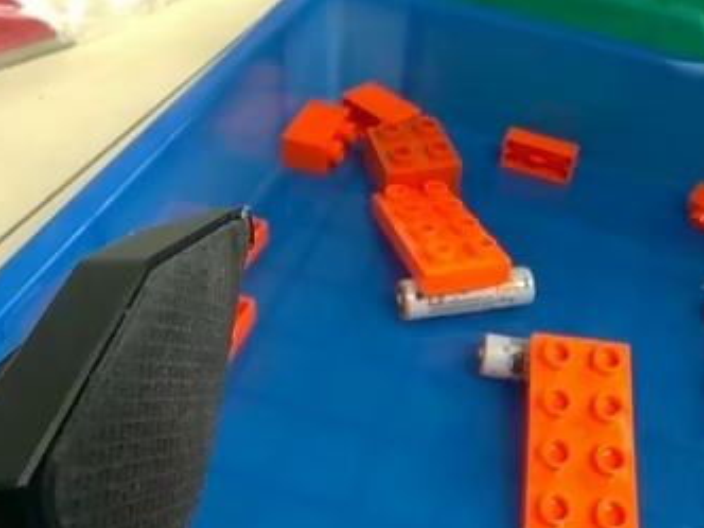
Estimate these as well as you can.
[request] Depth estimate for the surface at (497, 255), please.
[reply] Along the camera's viewing axis, the surface at (497, 255) is 280 mm out.
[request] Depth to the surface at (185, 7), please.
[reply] In camera coordinates, the surface at (185, 7) has a depth of 451 mm.
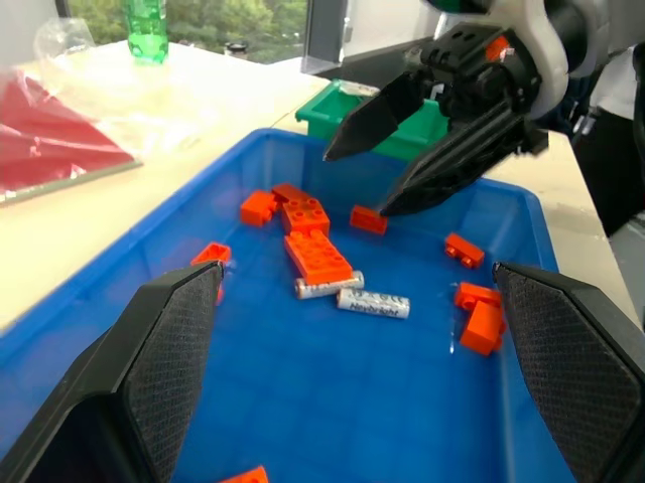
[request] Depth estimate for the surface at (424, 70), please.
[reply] Along the camera's viewing axis, the surface at (424, 70) is 221 mm out.
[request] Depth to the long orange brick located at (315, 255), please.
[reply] In camera coordinates, the long orange brick located at (315, 255) has a depth of 275 mm.
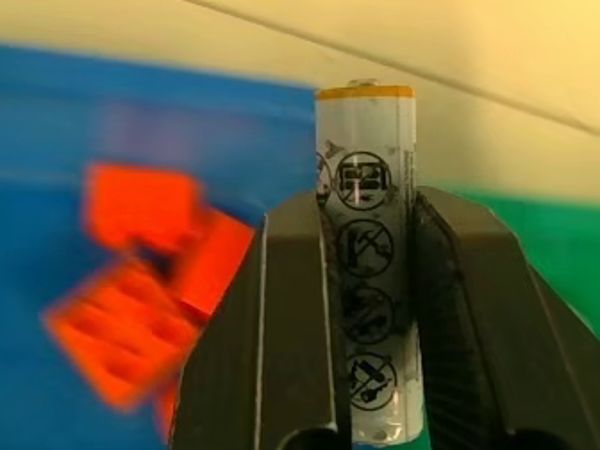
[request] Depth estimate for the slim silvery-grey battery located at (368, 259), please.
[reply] Along the camera's viewing axis, the slim silvery-grey battery located at (368, 259) is 92 mm out.
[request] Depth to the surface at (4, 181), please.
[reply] In camera coordinates, the surface at (4, 181) has a depth of 215 mm.
